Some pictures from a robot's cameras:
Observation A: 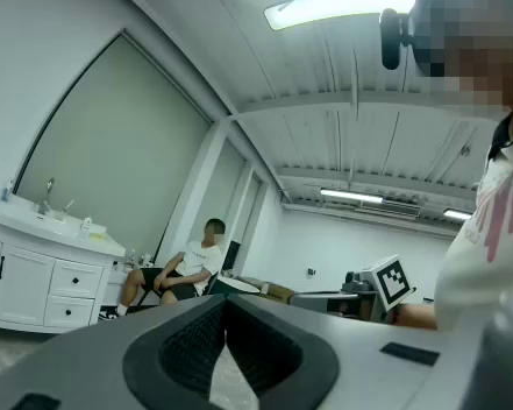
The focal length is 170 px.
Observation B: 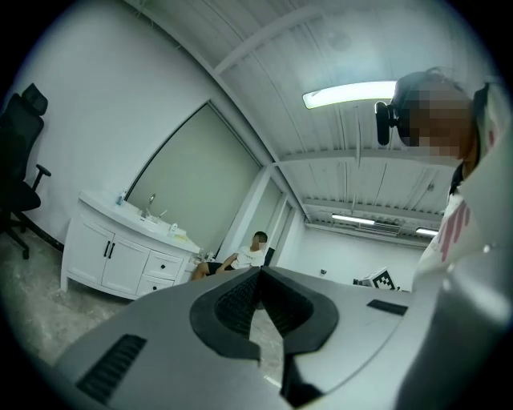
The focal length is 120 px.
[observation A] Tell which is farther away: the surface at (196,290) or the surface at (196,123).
I'd go with the surface at (196,123).
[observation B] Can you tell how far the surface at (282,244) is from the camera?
I'd say 3.37 m.
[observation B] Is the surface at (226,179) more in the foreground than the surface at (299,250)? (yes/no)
Yes
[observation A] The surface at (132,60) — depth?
About 1.16 m.
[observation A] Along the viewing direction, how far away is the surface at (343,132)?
The depth is 2.36 m.
